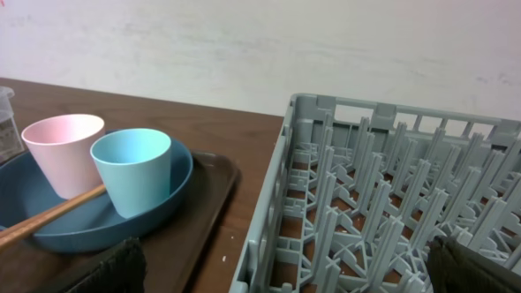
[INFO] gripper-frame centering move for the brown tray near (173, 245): Left by 0.113 m, then down by 0.138 m
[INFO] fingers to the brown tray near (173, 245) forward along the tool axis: 0.162 m
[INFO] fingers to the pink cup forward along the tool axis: 0.242 m
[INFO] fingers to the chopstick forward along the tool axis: 0.109 m
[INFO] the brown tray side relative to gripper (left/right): Left
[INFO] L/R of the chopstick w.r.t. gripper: Left
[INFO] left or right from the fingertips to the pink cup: Left
